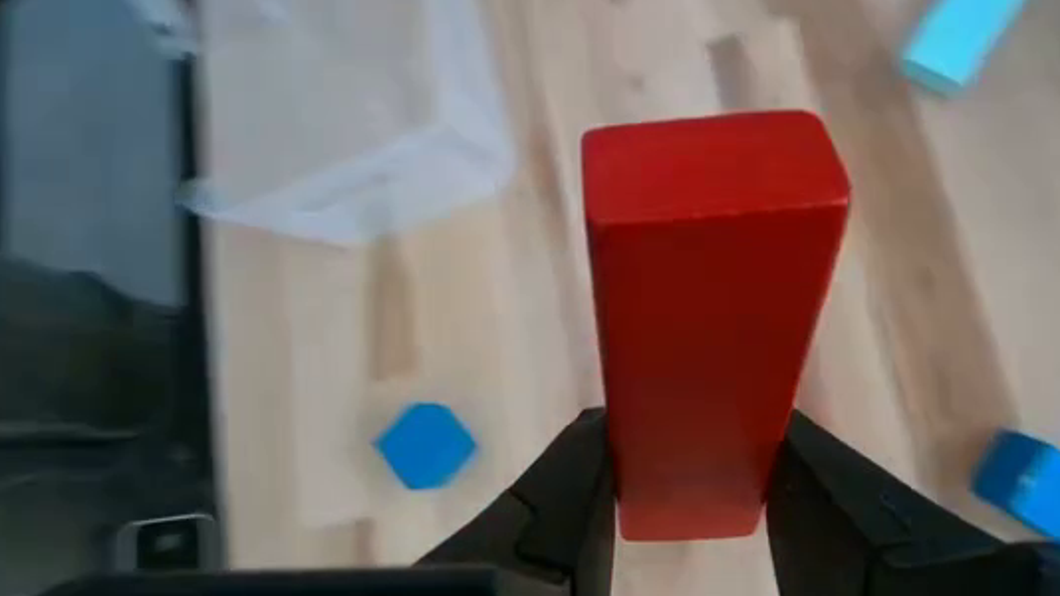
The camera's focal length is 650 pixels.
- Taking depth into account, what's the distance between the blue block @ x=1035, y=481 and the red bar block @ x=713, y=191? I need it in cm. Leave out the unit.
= 24.4
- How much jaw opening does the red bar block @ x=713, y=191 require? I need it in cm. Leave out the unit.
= 2.4
